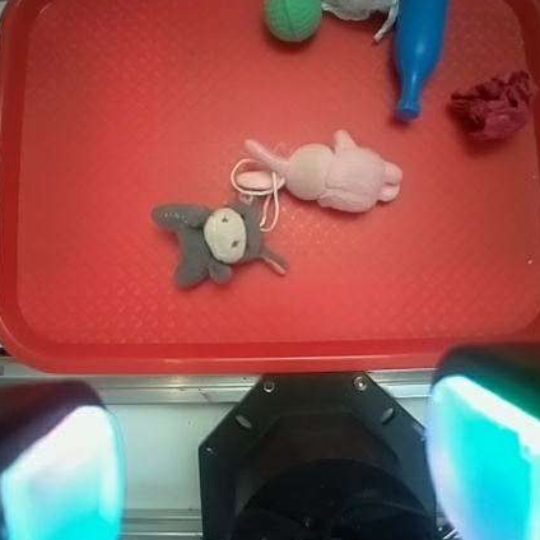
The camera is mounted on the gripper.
To get the red tray at (98, 89) over to the blue bottle-shaped toy, would it have to go right or left in the image?
right
Consider the blue bottle-shaped toy. Is the grey plush at (214, 240) to its right or its left in the image?
left
To get the pink plush at (339, 173) over to the red tray at (98, 89), would it have to go right or left in the image?
left
Consider the red paper at (492, 105). Is the grey plush at (214, 240) to its right or its left in the image?
left
Does the width of the red paper at (492, 105) exceed 2.2 centimetres?
yes
The red tray at (98, 89) doesn't move. Which way, right or left, does the green knitted ball need to travel in the image to reach it?
left
